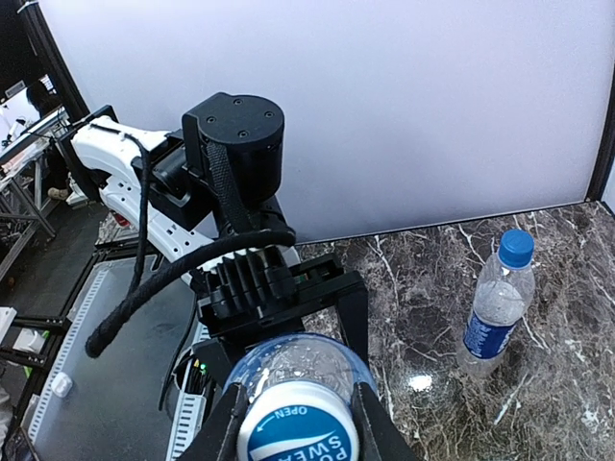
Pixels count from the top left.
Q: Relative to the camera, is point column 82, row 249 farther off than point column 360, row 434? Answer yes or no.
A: Yes.
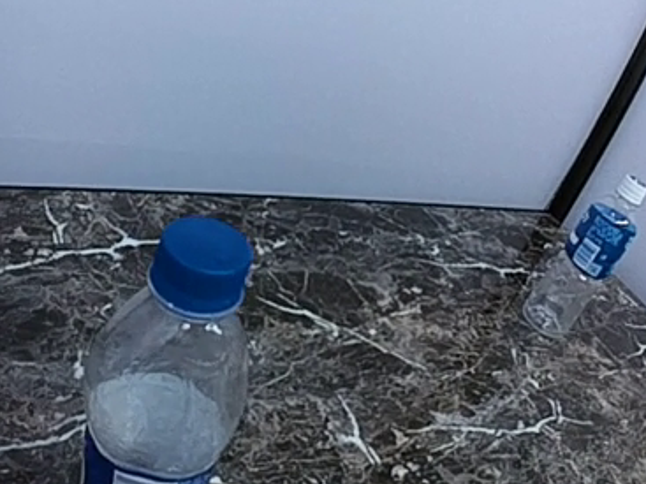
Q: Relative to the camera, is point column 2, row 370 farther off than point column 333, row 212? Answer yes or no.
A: No.
